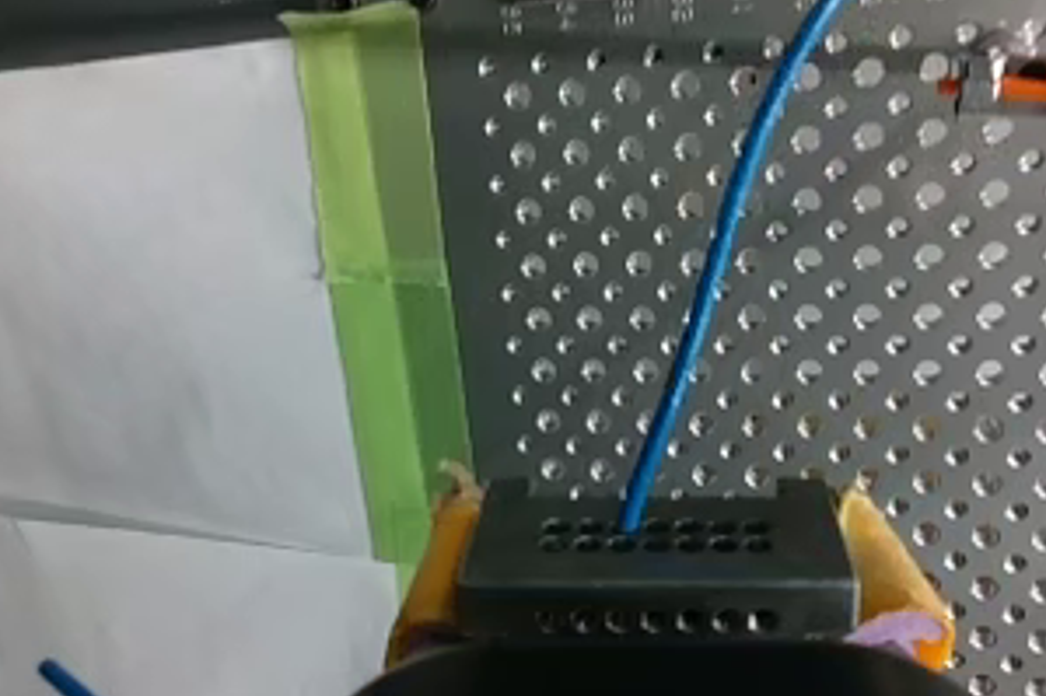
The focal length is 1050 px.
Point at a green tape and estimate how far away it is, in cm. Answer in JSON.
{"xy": [390, 292], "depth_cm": 40.2}
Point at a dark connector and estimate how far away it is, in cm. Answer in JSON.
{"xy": [655, 547], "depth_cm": 11.4}
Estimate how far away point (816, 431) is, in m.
0.379
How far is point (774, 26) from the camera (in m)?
0.340
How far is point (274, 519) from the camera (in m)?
0.448
